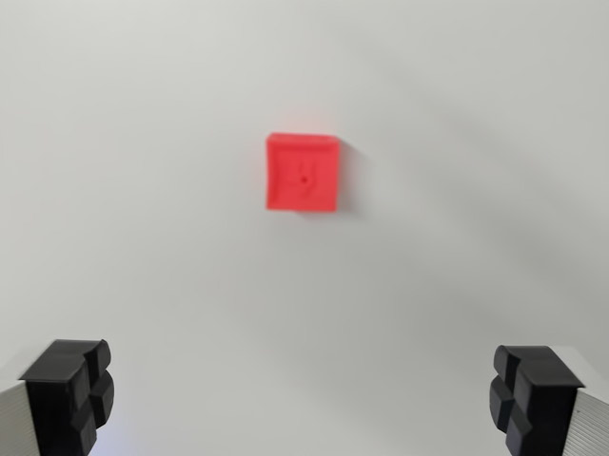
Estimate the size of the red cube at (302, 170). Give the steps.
Real size ~ 5.7 cm
Opposite edges: (300, 209), (304, 135)
Apparent size = sqrt((304 - 300)**2 + (209 - 135)**2) = 74 px
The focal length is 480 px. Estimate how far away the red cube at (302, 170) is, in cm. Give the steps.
Distance = focal length * real size / apparent size = 480 * 5.7 / 74 = 37.0 cm
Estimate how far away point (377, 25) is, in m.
0.37
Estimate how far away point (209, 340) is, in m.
0.45
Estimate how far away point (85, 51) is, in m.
0.38
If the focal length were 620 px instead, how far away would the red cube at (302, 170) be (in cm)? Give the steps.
Distance = focal length * real size / apparent size = 620 * 5.7 / 74 = 47.8 cm
